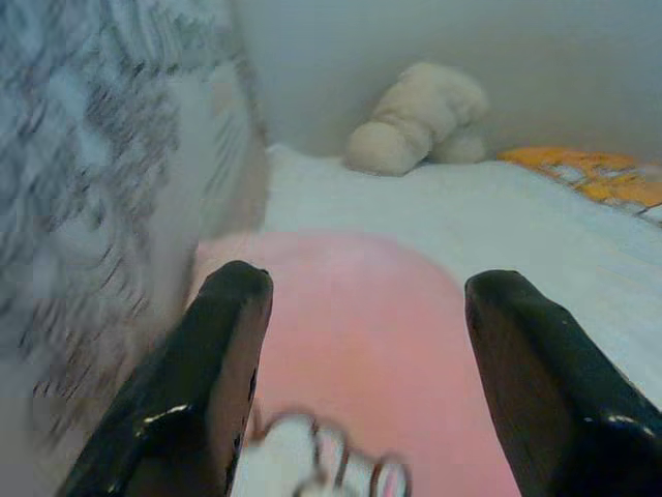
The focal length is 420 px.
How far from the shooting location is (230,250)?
338 mm

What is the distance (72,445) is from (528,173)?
123.6cm

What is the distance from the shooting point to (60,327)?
16.1cm

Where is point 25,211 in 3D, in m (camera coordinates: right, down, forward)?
(-0.109, -0.014, 0.145)

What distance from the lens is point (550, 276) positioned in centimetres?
60.5

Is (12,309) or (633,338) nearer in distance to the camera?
(12,309)

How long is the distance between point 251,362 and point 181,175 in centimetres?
29.8

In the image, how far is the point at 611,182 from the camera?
43.74 inches

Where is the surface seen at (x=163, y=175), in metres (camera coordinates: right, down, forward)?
(-0.124, -0.055, 0.300)

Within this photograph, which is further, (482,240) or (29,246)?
(482,240)

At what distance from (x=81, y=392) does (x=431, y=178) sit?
0.952 metres

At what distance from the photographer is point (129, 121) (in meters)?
0.243

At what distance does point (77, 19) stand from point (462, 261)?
547 mm

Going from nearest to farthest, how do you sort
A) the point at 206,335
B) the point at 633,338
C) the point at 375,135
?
the point at 206,335
the point at 633,338
the point at 375,135

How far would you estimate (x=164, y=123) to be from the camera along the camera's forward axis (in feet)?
1.017

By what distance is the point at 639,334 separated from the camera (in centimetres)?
48.8

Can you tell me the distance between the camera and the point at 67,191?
17.2 centimetres
